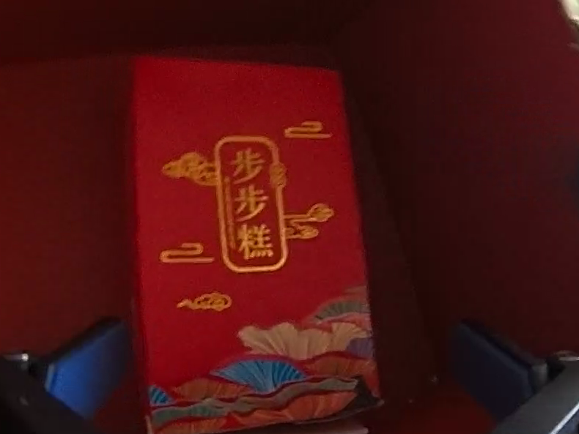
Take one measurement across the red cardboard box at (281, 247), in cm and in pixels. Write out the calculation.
Physical size ≈ 7.9 cm
Edges: (138, 261), (360, 240)
Size in the image = √((360 − 138)² + (261 − 240)²) = 223 px
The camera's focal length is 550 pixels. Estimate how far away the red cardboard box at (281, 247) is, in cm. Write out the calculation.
Depth = focal length × physical size ÷ size in the image = 550 × 7.9 ÷ 223 = 19.5 cm
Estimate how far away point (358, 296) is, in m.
0.19
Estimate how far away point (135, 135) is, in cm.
18.0
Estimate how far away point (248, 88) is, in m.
0.20
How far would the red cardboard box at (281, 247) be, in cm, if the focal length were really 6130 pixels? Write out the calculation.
Depth = focal length × physical size ÷ size in the image = 6130 × 7.9 ÷ 223 = 217.2 cm
